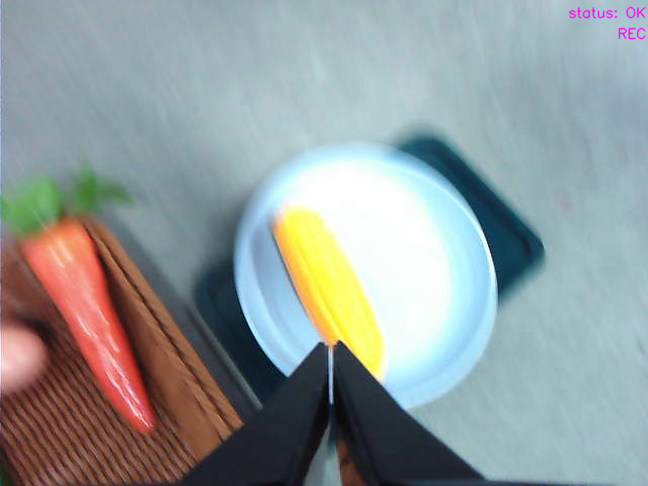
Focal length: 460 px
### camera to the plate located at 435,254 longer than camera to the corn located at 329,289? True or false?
true

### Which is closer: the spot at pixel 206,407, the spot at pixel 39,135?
the spot at pixel 206,407

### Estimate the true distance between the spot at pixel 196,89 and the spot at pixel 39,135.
around 0.148 m

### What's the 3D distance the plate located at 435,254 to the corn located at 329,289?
around 0.118 m

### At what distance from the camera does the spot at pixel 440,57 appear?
around 0.491 m

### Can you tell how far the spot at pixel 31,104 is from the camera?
around 0.441 m

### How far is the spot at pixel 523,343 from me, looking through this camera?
around 0.380 m

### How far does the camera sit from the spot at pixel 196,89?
around 0.453 m

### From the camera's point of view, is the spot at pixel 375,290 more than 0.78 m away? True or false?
false

